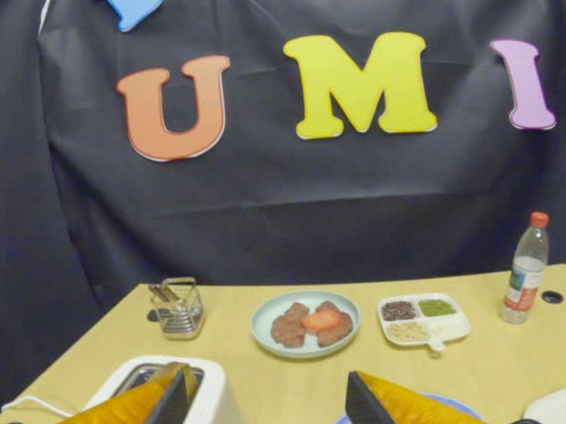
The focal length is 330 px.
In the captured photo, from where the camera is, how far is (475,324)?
0.485 metres

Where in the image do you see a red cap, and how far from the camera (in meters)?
(540, 221), 0.417 meters

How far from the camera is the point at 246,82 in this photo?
76.6 centimetres

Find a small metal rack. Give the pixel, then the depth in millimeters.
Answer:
(177, 308), 537 millimeters

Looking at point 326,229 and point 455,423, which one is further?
point 326,229

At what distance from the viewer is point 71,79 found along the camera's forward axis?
748mm

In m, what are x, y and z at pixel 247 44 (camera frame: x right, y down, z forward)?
(-0.087, -0.503, 0.741)

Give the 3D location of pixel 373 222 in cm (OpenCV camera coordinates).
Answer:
(22.4, 2.7, 79.7)

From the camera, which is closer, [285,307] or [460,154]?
[285,307]

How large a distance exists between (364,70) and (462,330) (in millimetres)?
693

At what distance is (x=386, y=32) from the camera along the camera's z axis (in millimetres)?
685

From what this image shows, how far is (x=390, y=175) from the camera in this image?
2.537ft

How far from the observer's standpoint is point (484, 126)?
0.699 metres

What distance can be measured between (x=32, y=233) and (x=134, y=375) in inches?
28.93

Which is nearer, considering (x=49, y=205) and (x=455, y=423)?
(x=455, y=423)

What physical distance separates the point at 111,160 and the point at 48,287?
0.460 m

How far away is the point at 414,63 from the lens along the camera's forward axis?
700 millimetres

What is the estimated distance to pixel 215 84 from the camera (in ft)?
2.534

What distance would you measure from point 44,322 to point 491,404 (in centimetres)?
105.2
